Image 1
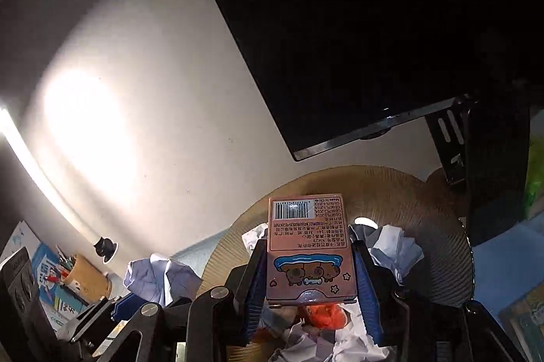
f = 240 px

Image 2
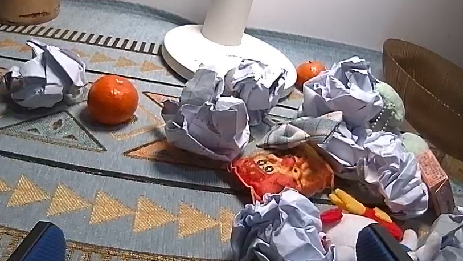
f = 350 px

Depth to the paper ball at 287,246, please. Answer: The camera sees the paper ball at 287,246 at a depth of 16.2 centimeters.
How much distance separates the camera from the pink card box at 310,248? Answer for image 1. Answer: The camera sees the pink card box at 310,248 at a depth of 11.0 centimeters.
